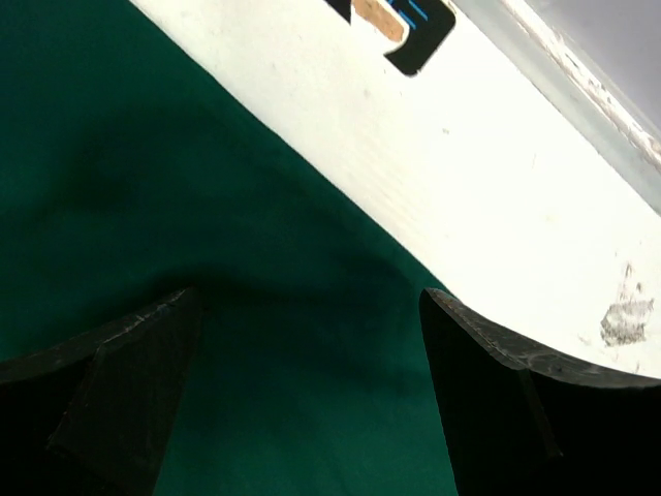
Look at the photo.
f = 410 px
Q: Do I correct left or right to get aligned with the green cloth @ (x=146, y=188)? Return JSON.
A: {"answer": "left"}
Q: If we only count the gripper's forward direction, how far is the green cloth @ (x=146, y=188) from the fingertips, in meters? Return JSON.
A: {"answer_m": 0.025}
